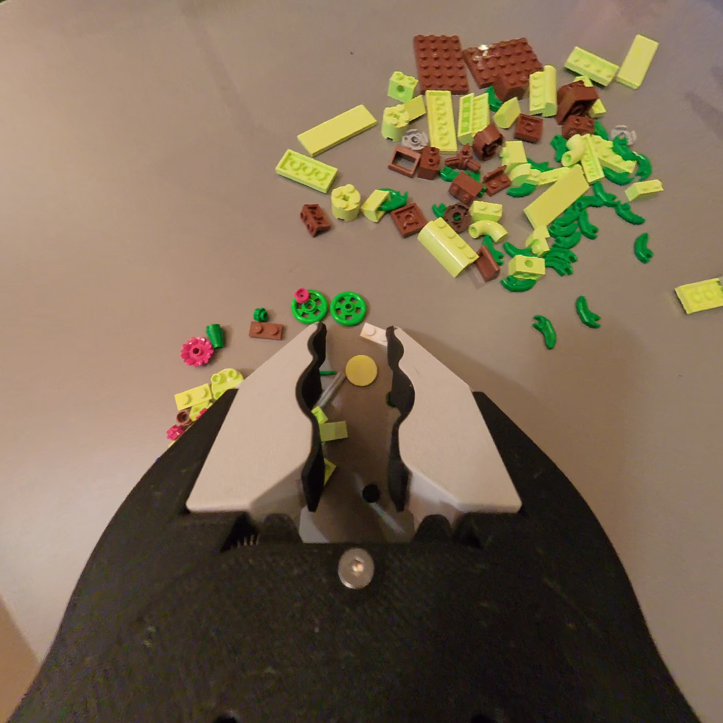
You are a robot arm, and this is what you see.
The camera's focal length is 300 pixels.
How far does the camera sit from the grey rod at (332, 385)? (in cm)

14.9 cm

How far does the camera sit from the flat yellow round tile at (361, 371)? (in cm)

15.2 cm

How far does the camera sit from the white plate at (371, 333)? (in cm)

15.9 cm

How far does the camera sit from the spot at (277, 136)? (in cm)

18.7 cm

